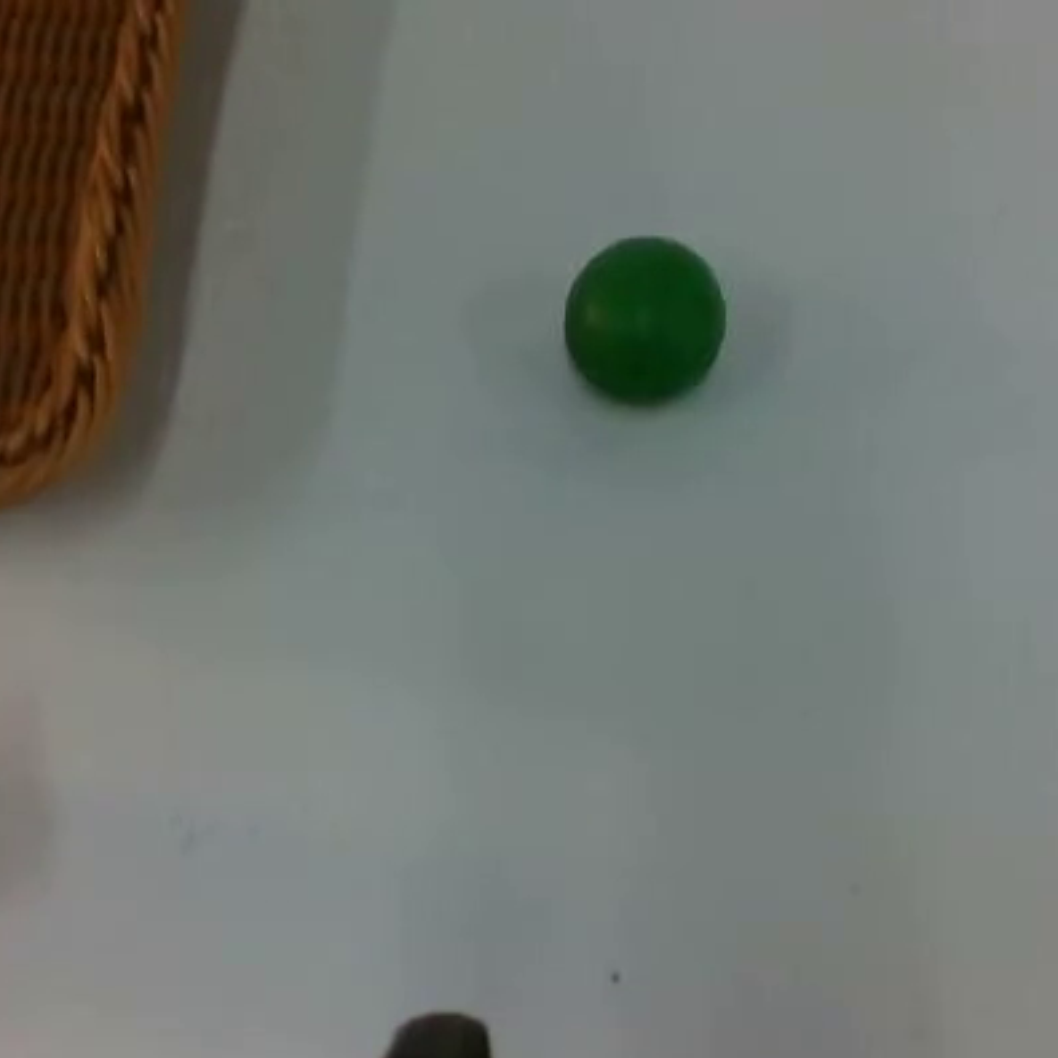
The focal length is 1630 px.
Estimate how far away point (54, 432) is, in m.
0.399
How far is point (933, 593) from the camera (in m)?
0.438
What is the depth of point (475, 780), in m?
0.420
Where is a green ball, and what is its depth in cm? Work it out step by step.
Position in the image: (646, 309)
Edges: (645, 239), (645, 403)
Apparent size = 403 - 239 = 164 px
Physical size ≈ 4.3 cm
Depth = focal length × physical size / apparent size = 1630 × 4.3 / 164 = 42.7 cm
